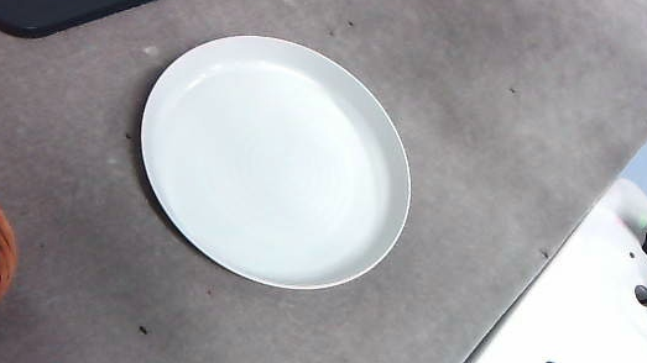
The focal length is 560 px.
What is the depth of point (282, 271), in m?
0.356
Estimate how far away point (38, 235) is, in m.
0.309
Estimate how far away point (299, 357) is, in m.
0.347
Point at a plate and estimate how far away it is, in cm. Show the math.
Pixel: (276, 158)
Edge pixels: (156, 83), (395, 242)
Span in the image = √((395 - 156)² + (242 - 83)²) = 287 px
Real span ≈ 18.8 cm
Distance from the camera = focal length × real span / span in the image = 560 × 18.8 / 287 = 36.7 cm
